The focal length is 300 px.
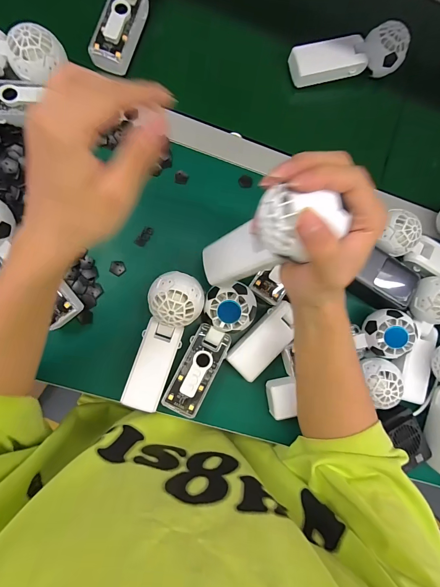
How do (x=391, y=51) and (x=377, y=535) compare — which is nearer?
(x=377, y=535)

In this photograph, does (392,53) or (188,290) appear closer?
(188,290)

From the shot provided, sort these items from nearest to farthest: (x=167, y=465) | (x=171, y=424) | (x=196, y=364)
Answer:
(x=167, y=465) < (x=196, y=364) < (x=171, y=424)

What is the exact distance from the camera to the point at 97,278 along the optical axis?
38.3cm

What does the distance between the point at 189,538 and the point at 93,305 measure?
27.0 centimetres

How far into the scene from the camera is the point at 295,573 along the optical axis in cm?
20.3

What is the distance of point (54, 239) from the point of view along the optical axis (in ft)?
0.69

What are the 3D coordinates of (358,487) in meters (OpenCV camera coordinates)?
(0.133, 0.186, 0.288)

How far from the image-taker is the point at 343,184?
0.19m

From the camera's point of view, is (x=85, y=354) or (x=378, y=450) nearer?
(x=378, y=450)

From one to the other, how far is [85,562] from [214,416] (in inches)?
9.52

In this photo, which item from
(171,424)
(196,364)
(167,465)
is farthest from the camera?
(171,424)

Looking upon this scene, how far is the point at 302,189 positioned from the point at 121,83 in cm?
13.5

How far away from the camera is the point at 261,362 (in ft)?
1.22

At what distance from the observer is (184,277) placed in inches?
13.39

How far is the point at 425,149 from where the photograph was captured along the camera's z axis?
0.47 meters

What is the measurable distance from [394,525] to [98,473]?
25.4cm

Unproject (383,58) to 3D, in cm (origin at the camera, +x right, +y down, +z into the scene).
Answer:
(23.3, -33.5, 42.6)

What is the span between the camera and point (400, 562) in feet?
0.74

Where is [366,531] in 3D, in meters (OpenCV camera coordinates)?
(0.125, 0.204, 0.256)

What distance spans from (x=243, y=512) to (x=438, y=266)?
1.299 ft

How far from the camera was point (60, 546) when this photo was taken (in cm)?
18.6

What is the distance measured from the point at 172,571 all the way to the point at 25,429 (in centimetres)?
20.4
